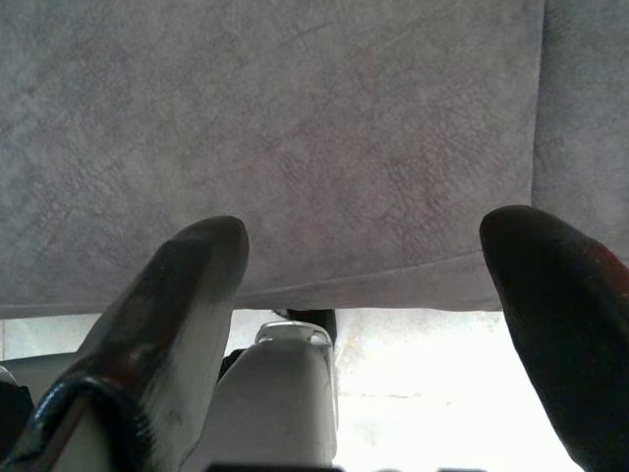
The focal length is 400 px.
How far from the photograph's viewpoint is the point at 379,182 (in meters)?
0.23

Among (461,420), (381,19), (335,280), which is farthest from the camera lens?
(461,420)

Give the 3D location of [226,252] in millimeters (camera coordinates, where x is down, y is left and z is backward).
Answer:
(5, 18, -82)

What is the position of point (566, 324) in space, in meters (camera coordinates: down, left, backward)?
(0.017, -0.044, -0.067)

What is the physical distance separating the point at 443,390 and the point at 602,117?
53.4 centimetres

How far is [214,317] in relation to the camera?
0.07 metres

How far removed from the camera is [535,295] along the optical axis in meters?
0.08

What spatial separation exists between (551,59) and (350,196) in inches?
5.01

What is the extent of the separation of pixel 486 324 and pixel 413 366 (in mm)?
135

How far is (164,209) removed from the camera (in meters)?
0.23

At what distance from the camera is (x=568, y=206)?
0.720 ft

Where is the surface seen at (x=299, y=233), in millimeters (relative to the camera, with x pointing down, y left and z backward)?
(5, 8, -237)

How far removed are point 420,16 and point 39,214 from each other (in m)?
0.24

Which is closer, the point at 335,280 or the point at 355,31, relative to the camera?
the point at 355,31

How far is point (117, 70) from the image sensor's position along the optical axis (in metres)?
0.20

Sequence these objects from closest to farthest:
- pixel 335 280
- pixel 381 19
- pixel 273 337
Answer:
pixel 381 19 < pixel 335 280 < pixel 273 337

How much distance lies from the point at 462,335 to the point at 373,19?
1.819 feet

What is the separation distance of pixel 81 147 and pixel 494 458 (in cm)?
71.5

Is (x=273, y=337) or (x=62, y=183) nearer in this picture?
(x=62, y=183)

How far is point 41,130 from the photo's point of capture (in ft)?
0.70

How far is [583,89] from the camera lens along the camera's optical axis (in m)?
0.21

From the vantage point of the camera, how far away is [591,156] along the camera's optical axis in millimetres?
214
